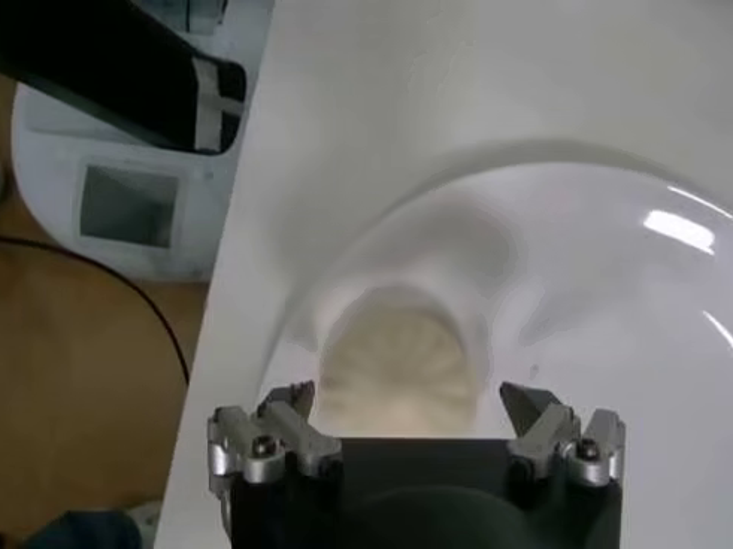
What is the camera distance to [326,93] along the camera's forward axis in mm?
295

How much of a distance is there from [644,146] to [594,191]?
56 millimetres

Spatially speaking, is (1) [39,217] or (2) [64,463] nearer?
(1) [39,217]

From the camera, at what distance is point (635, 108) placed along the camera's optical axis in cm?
27.8

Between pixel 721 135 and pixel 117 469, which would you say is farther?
pixel 117 469

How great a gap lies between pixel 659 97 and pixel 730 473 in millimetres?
211

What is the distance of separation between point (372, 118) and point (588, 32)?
0.14 m

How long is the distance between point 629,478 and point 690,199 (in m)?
0.15

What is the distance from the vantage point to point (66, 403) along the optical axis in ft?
3.49

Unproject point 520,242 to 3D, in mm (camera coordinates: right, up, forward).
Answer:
(83, 17, 260)

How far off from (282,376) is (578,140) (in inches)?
8.36

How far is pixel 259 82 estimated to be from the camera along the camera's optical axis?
0.30 metres

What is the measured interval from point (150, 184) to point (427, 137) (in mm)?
693

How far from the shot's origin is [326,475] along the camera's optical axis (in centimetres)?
15.0

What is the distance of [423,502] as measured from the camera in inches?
5.28

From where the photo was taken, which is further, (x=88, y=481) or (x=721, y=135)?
(x=88, y=481)

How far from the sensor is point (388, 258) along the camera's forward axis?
10.08 inches

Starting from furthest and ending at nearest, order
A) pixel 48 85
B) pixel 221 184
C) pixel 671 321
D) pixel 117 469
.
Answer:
pixel 117 469, pixel 221 184, pixel 48 85, pixel 671 321

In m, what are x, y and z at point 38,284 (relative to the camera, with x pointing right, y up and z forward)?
(-0.722, -0.022, 1.099)

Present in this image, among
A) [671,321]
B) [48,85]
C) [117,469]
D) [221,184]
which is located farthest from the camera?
[117,469]

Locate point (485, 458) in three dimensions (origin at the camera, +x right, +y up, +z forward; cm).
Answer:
(3.9, -6.0, 15.6)

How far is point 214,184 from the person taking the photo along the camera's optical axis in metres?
0.83

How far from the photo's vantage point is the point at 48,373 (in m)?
1.07
